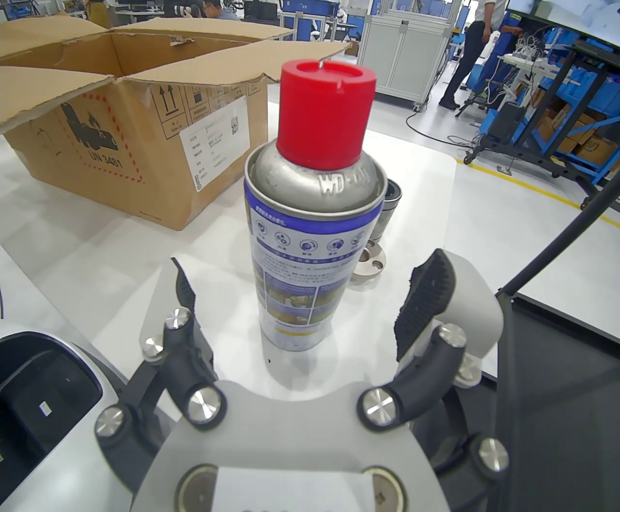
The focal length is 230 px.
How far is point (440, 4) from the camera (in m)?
2.238
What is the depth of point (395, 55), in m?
2.552
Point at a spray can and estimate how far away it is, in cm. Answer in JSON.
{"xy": [315, 192], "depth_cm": 8.8}
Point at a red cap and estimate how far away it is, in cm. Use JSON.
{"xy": [326, 102], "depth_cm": 7.1}
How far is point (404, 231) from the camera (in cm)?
30.9
